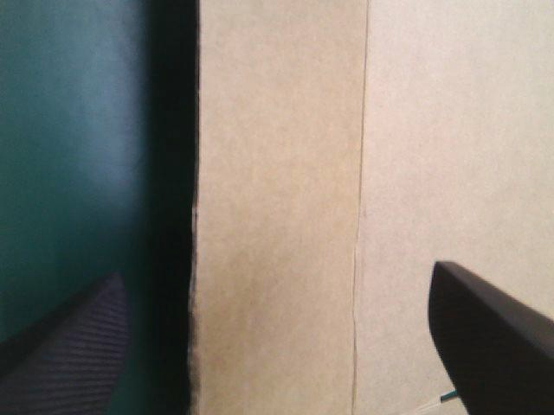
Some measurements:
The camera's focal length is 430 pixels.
Taking depth into account, the point at x=89, y=321 and the point at x=19, y=71 are 8.8 centimeters apart.
Taking depth into account, the point at x=190, y=19 and the point at x=492, y=196 are 18.3 centimeters apart.
Taking depth into account, the point at x=391, y=308 and the point at x=42, y=330 are 16.6 centimeters apart.
Looking through the camera, the point at x=190, y=19 is about 15.7 centimeters away.
From the lens, the point at x=492, y=196 is about 23.7 centimeters away.
Of the point at x=175, y=58 and the point at x=391, y=308, the one in front from the camera's view is the point at x=175, y=58.
Measured from the camera, the point at x=89, y=321 is 9.7 centimeters away.
